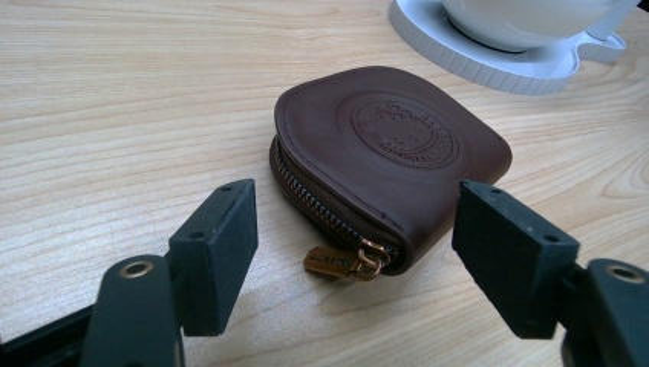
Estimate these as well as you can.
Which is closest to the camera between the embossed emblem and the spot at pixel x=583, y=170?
It looks like the embossed emblem is nearer.
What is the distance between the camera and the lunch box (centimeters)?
The camera can't see the lunch box from here.
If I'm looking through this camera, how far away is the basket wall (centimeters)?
This photo doesn't show any basket wall.
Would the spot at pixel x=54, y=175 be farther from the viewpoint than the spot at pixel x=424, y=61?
No
